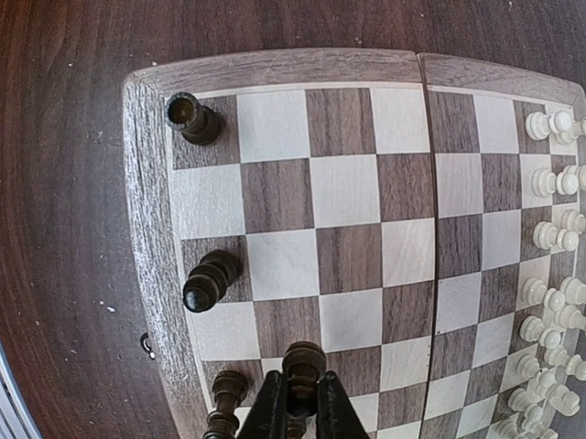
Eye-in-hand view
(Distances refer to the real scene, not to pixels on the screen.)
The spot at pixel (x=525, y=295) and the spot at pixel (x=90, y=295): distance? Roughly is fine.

26 centimetres.

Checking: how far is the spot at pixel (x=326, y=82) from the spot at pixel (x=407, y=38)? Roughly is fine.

7 centimetres.

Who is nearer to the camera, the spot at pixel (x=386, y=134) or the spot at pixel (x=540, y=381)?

The spot at pixel (x=386, y=134).

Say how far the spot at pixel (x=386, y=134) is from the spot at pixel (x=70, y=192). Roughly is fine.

17 centimetres.

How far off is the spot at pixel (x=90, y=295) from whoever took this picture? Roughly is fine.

15 centimetres.

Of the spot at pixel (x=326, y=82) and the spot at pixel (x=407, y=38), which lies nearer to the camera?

The spot at pixel (x=326, y=82).

